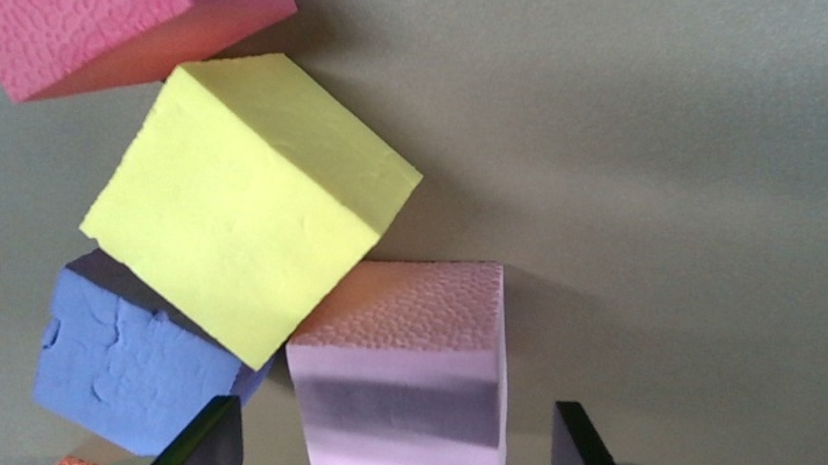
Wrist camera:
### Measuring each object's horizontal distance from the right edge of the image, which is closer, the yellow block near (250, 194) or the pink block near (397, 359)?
the pink block

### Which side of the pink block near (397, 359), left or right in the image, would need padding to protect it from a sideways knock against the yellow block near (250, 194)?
left

